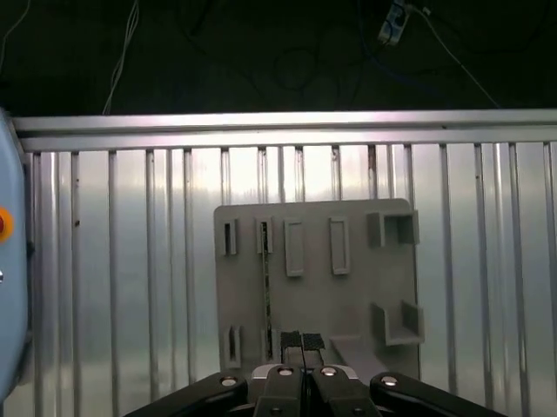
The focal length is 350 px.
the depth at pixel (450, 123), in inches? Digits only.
14.9
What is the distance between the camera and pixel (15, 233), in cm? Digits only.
32.6
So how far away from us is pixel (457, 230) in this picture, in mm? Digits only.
374
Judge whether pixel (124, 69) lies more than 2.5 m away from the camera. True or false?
false
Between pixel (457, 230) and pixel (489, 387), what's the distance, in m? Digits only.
0.173
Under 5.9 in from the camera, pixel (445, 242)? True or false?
false
